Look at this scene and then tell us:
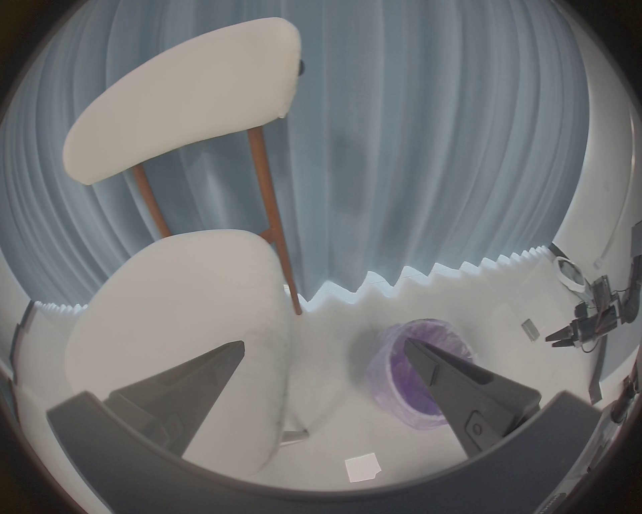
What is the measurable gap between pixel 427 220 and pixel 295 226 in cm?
55.4

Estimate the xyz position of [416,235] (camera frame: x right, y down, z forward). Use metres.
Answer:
(0.331, -0.076, 0.549)

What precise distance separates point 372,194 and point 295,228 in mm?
226

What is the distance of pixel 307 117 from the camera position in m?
0.32

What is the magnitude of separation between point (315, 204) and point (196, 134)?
336 mm

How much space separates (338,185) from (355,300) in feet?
1.53

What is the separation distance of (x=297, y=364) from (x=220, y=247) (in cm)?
46.1

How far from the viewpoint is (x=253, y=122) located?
7.96 inches

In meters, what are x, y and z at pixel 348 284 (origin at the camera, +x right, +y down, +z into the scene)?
(0.111, 0.109, 0.695)

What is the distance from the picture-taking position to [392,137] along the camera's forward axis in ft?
1.39

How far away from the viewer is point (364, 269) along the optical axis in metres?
0.68

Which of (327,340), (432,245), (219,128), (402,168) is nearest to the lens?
(219,128)

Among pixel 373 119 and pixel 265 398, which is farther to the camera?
pixel 373 119

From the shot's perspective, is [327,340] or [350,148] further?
[327,340]

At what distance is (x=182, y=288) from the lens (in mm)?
197

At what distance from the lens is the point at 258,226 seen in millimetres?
488

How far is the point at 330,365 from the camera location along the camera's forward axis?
51.6 cm

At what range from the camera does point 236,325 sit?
16.0cm

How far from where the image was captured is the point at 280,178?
38.9 cm

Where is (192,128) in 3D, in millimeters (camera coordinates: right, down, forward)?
(-214, -215, 205)

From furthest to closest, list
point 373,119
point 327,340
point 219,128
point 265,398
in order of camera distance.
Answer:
point 327,340
point 373,119
point 219,128
point 265,398

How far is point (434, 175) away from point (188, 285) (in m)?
0.61

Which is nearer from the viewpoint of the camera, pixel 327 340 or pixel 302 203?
pixel 302 203
